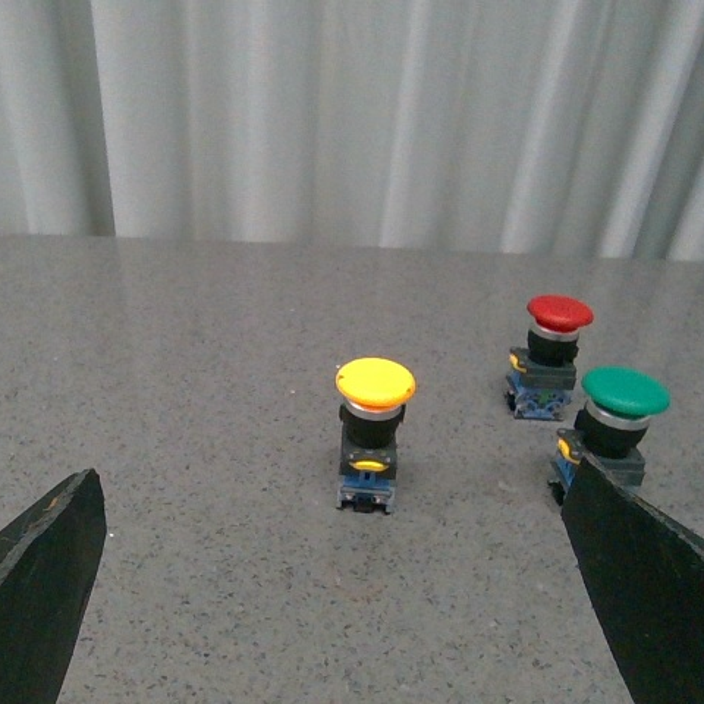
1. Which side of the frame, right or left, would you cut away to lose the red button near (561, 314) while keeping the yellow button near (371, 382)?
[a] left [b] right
b
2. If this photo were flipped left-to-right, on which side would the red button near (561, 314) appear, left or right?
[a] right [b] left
b
